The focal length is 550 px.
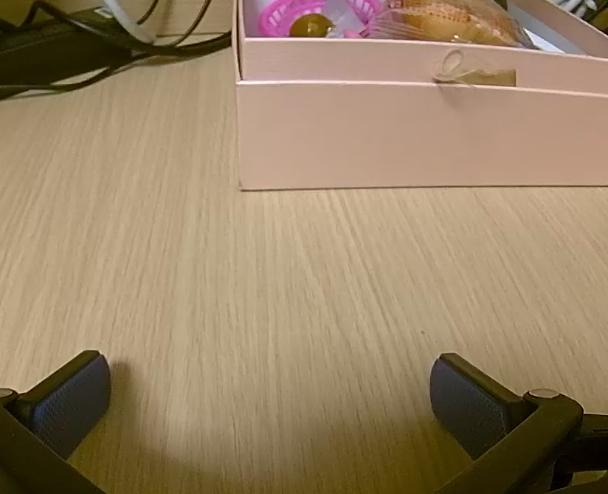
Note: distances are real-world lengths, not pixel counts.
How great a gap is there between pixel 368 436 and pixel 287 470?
25 millimetres

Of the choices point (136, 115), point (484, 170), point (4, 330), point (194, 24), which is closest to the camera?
point (4, 330)

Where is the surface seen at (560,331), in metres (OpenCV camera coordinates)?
(0.091, 0.030, 0.179)

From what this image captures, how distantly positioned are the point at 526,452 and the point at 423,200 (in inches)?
6.61

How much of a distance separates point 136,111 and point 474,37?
0.602ft

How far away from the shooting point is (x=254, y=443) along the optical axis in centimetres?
14.4

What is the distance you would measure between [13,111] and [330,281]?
0.747 feet

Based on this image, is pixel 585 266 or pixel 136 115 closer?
pixel 585 266

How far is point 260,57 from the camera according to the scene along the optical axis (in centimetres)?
19.8

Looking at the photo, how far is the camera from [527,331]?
179 mm

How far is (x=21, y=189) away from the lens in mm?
230

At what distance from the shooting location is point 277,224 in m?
0.218

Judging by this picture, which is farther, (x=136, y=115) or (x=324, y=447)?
(x=136, y=115)

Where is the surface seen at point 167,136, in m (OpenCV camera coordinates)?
(-0.069, -0.056, 0.270)

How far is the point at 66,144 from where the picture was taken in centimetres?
26.2

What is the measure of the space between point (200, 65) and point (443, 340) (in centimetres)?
25.2

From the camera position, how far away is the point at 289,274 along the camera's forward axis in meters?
0.197

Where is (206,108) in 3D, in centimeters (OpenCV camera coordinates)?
(-5.3, -7.6, 29.5)

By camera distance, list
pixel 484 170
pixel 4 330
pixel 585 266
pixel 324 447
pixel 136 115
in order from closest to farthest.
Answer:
pixel 324 447, pixel 4 330, pixel 585 266, pixel 484 170, pixel 136 115

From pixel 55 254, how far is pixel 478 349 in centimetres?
15.7

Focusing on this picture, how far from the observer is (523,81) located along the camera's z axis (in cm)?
21.4

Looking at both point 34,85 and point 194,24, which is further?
point 194,24

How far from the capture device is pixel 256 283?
19.2cm
